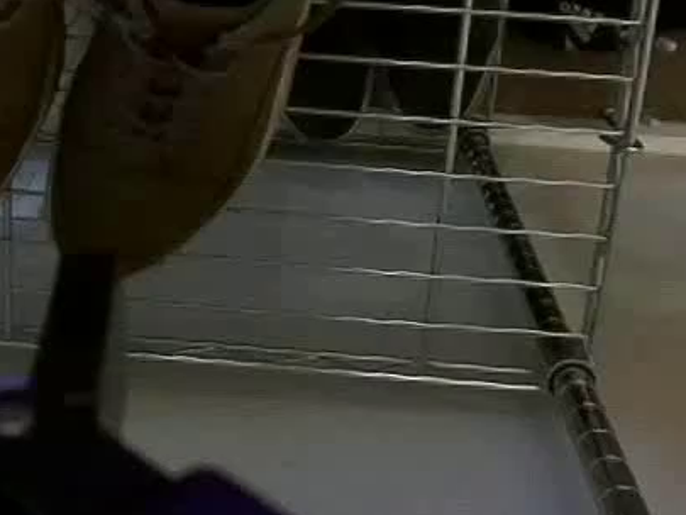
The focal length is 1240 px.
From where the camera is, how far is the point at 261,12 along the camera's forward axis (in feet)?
1.880

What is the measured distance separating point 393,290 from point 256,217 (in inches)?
6.08

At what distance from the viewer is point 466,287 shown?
0.852 m

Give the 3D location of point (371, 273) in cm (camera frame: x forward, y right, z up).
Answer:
(86.7, 1.9, -1.1)

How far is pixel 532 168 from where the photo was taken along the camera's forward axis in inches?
43.35

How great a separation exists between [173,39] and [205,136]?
5.3 cm

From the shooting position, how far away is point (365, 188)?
1.038 meters

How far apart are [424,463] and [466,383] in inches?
2.86

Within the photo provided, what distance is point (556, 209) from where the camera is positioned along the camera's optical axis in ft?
3.264

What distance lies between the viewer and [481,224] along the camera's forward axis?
0.958m

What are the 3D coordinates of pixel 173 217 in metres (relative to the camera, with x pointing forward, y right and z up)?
(0.631, -0.087, 0.021)

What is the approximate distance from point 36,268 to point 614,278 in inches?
16.31

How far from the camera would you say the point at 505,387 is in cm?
72.6

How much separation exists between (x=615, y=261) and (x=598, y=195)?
96 millimetres

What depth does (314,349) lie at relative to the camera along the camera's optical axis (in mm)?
763

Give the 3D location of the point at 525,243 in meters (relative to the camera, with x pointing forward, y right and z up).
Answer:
(0.891, 0.127, 0.011)

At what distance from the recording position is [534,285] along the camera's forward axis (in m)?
0.818

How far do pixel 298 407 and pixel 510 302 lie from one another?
0.644ft
